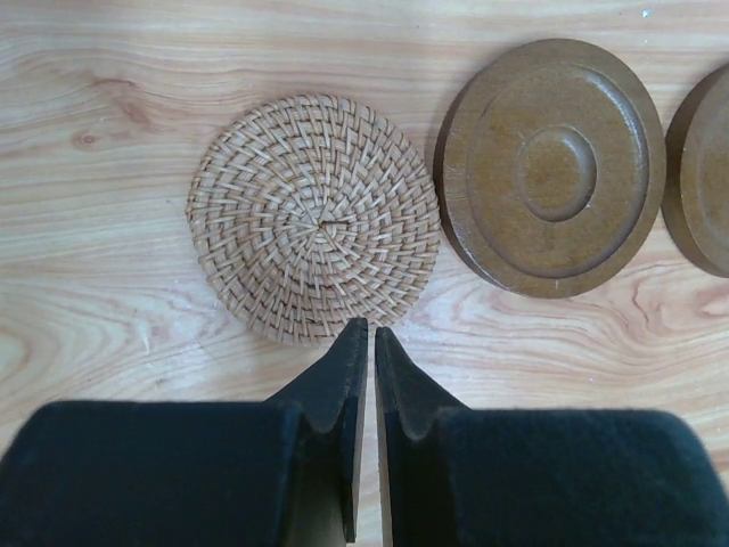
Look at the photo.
Question: Guess how far the table at 104,148 is from the lens. Roughly is fine.
Answer: 159 millimeters

Question: I want to know how far the dark brown coaster at 551,165 is from the camera. Roughly is fine.
Answer: 194 millimeters

Question: Is it pixel 160,308 or pixel 707,41 that's farther from the camera?
Answer: pixel 707,41

Question: Okay, the tan woven coaster at 314,217 versus pixel 699,384: which one's closer to the camera?
Answer: the tan woven coaster at 314,217

Question: Distance from the table at 104,148 to pixel 647,185? Roughly is fine.
Answer: 226 millimeters

Question: How far does pixel 477,229 lie from the point of view of this shot? Roughly is fine.
Answer: 186 millimeters

Question: Distance between the tan woven coaster at 314,217 and the dark brown coaster at 551,165 please
Roughly is fine.
Answer: 106 millimeters

Question: Say which is nearer to the lens: pixel 647,185 or pixel 272,182.
Answer: pixel 272,182

